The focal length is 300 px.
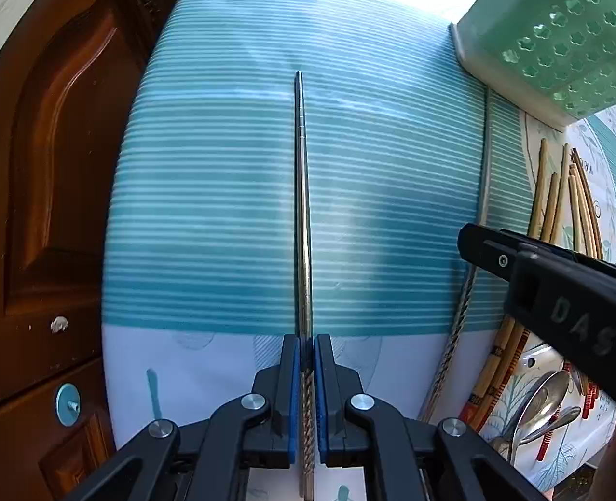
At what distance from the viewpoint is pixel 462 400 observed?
0.417ft

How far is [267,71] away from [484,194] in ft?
0.40

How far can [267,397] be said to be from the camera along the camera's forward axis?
0.08 m

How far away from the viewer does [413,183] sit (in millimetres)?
125

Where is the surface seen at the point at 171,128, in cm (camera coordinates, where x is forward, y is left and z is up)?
(11.2, 5.9, 5.4)

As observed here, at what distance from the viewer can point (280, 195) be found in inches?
4.62

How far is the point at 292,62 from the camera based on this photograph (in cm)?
12.3

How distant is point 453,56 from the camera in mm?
138

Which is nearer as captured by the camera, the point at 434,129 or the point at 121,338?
the point at 121,338

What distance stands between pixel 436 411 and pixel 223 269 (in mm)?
123

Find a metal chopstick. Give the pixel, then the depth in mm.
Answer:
(303, 213), 118 mm

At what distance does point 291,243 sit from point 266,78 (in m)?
0.08

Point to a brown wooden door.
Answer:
(37, 184)

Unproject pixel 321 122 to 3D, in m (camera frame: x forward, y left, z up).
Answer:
(0.121, -0.006, 0.056)

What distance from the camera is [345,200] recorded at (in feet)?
0.40

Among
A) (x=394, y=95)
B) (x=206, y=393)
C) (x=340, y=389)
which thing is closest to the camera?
(x=340, y=389)

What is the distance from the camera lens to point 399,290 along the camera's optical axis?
0.12 meters

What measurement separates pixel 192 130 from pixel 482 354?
0.18 meters

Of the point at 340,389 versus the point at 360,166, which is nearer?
the point at 340,389
